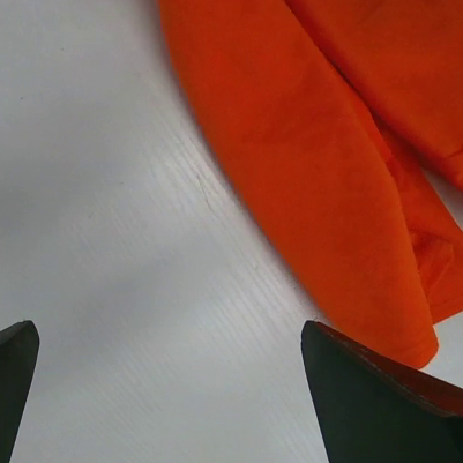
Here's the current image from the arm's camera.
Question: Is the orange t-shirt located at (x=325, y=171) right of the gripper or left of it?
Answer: Right.

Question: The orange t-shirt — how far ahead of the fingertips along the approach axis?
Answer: 14.9 cm.

